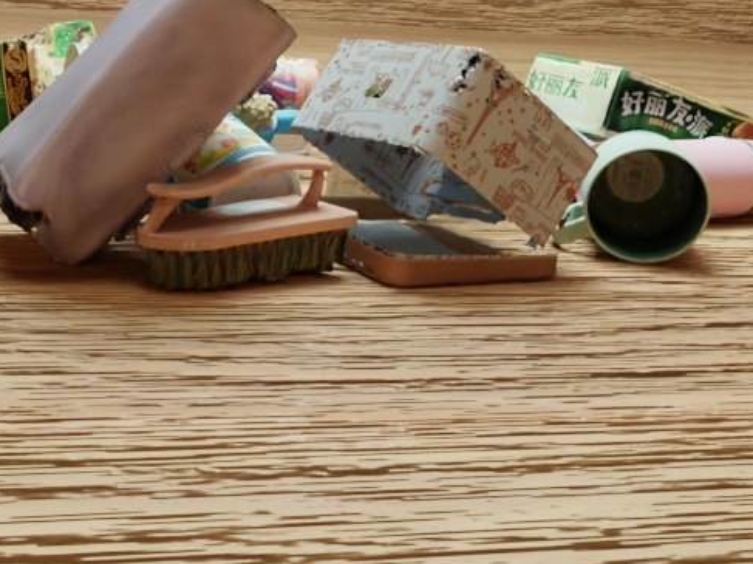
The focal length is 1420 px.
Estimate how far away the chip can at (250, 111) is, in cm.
120.8
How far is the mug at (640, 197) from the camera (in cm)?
102.4
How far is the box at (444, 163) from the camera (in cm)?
96.2
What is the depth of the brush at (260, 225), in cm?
85.9
